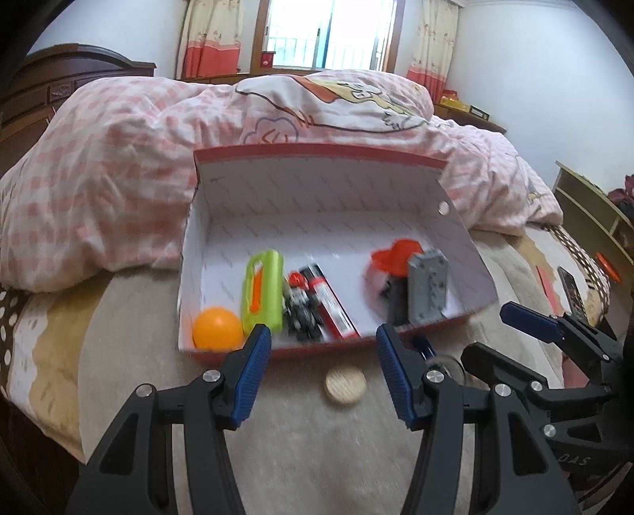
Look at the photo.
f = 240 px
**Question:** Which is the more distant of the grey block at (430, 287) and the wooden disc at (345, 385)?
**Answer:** The grey block is more distant.

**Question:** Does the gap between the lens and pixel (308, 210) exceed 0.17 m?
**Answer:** Yep

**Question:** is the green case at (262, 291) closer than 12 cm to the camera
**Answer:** Nope

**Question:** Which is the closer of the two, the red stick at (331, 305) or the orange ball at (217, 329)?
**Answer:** The orange ball is closer.

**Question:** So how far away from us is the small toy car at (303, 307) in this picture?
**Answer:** It's 18.8 cm away.

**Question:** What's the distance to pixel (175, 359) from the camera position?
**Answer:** I'd say 16.7 cm.

